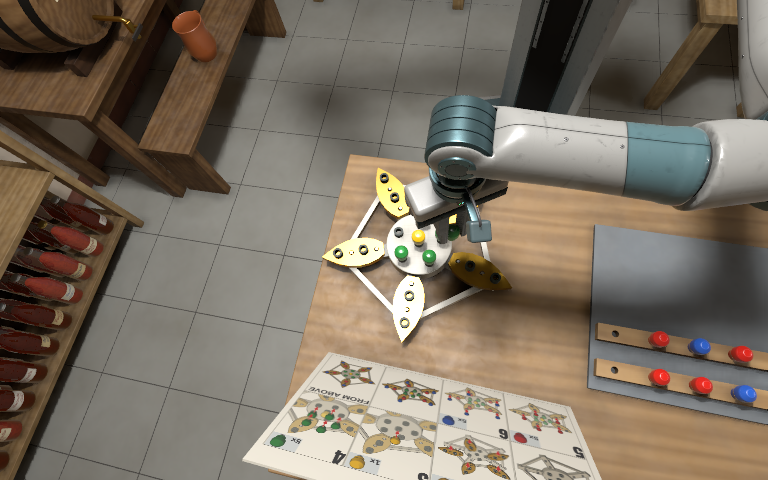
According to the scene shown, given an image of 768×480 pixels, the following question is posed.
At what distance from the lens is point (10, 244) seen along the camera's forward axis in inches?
53.57

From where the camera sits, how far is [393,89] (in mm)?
2052

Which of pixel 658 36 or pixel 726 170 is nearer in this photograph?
pixel 726 170

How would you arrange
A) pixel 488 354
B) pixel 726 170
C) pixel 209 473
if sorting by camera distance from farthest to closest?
pixel 209 473 → pixel 488 354 → pixel 726 170

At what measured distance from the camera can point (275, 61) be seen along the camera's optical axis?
2195 millimetres

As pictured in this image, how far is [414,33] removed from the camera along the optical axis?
2.166 metres

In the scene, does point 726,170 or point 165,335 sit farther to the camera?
point 165,335

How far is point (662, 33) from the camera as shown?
200.5 centimetres

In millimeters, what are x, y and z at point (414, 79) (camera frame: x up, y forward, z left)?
(781, 2059, -148)

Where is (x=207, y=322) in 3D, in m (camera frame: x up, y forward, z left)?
(-0.336, 1.722, 0.718)

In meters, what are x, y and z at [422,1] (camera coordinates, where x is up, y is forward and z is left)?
(1.263, 2.241, -0.204)

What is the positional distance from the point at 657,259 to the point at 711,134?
16.94 inches

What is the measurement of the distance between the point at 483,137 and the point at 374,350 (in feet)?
1.568

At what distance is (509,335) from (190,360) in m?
1.384

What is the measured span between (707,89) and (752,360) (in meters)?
1.693

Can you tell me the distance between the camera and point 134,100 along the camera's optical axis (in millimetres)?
2198

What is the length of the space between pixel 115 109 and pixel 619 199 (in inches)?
88.92

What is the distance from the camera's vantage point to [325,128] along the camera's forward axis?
79.08 inches

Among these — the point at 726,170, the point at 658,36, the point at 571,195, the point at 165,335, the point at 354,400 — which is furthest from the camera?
the point at 658,36

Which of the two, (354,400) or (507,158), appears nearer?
(507,158)

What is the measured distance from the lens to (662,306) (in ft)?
2.413

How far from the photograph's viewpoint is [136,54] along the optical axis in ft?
5.210

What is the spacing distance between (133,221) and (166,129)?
0.477m
